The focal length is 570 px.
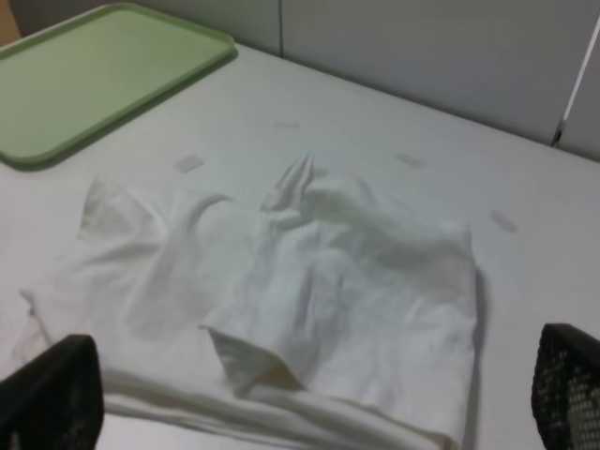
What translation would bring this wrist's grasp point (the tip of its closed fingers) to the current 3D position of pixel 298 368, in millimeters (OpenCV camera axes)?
(-5, 72, 287)

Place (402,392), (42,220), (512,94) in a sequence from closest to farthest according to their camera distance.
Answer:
(402,392) < (42,220) < (512,94)

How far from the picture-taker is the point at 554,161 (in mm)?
679

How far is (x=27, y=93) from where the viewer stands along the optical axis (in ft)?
2.417

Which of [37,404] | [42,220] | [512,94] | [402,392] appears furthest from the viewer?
[512,94]

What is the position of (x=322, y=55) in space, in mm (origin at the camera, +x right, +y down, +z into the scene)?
(28, -244, 823)

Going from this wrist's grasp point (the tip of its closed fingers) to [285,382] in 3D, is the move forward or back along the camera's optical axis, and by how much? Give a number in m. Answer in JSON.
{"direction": "forward", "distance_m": 0.293}

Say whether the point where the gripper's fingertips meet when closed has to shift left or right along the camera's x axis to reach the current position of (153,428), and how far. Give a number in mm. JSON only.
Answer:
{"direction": "left", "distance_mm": 110}

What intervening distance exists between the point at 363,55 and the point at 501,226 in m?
0.332

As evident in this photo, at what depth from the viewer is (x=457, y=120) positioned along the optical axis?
2.414ft

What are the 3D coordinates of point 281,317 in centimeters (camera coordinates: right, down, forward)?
(-1.5, 6.9, 43.0)

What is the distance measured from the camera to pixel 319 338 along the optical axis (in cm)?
43.3

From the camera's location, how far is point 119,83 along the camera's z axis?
0.759 meters

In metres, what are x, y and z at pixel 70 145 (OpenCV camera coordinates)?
(-0.265, -0.091, 0.659)

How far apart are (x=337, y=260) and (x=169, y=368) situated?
0.536 feet

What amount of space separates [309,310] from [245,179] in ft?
0.746

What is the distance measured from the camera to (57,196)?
596mm

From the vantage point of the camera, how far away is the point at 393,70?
0.781 metres

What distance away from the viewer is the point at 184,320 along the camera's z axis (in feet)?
1.578

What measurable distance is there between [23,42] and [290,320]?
2.114 feet

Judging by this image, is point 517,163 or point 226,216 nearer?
point 226,216

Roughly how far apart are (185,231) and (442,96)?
1.415 feet

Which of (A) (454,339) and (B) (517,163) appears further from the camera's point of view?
(B) (517,163)

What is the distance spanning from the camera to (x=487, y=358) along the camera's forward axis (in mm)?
463

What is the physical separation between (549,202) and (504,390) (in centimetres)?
25.8

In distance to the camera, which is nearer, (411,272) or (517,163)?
(411,272)

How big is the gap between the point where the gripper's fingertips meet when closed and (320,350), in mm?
317
